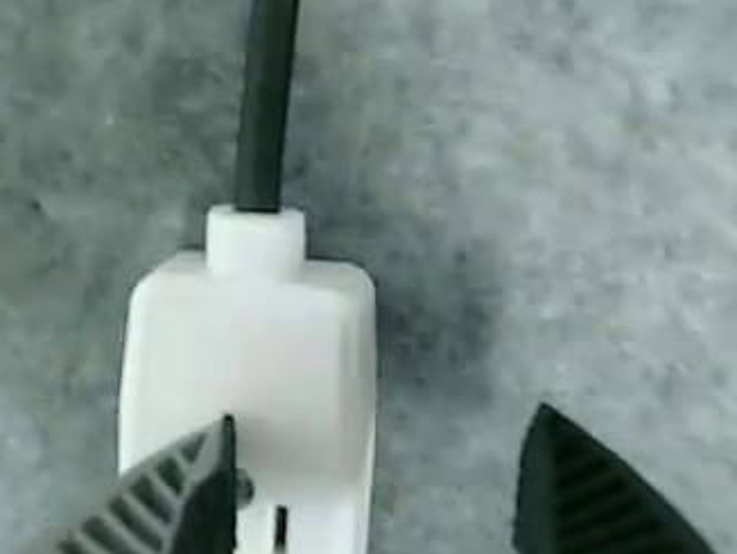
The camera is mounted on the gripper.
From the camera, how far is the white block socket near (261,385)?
0.123m.
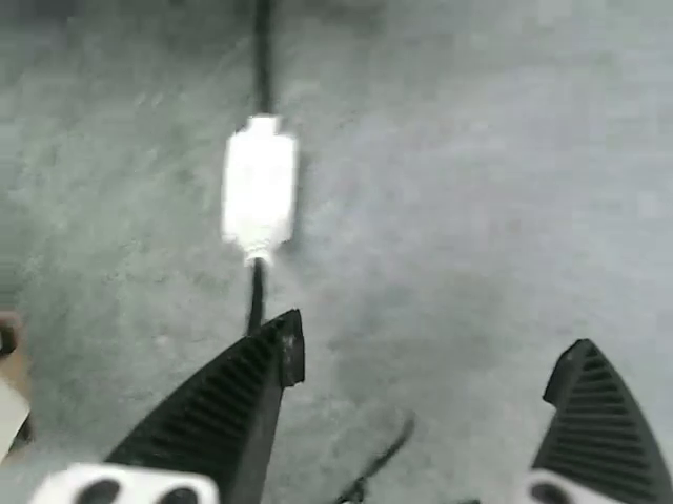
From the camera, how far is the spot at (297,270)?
0.254m.
